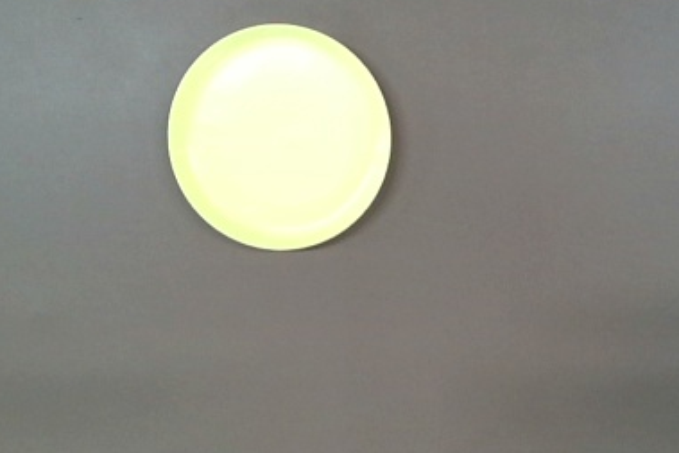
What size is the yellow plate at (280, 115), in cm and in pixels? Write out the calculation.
Real size ≈ 18.6 cm
Edge pixels: (279, 25), (279, 249)
Apparent size = 249 − 25 = 224 px
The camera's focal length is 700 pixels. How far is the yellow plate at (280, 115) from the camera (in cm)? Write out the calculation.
Depth = focal length × real size / apparent size = 700 × 18.6 / 224 = 58.1 cm
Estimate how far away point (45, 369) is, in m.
0.62
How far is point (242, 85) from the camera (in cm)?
58.3
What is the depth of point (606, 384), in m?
0.60
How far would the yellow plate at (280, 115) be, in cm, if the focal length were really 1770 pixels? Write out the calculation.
Depth = focal length × real size / apparent size = 1770 × 18.6 / 224 = 147.0 cm
